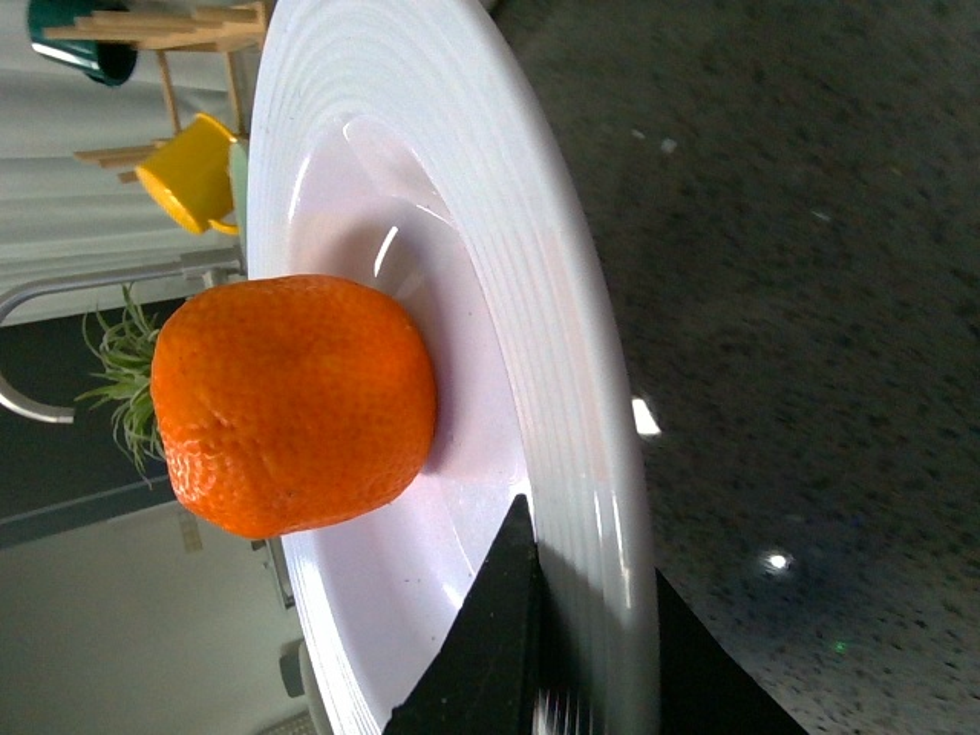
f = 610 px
I'd like to know the width of the orange at (288, 401). Round it. around 7cm
From the camera, how far is the orange at (288, 401)? Round it. around 14cm
How much distance separates the camera from the plate at (460, 199)? Round it. around 9cm
